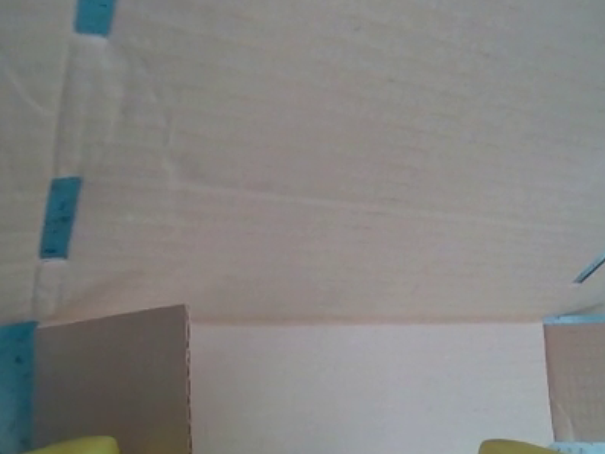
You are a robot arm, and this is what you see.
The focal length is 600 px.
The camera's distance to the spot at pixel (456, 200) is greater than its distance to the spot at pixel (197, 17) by 4.9 centimetres.
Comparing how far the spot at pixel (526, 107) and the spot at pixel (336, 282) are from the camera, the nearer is the spot at pixel (526, 107).
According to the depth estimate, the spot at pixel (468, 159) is 12.4 centimetres from the camera.
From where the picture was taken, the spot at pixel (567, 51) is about 10.9 centimetres away.
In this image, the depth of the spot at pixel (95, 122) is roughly 9.1 centimetres.
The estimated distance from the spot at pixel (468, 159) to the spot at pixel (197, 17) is 6.5 centimetres.
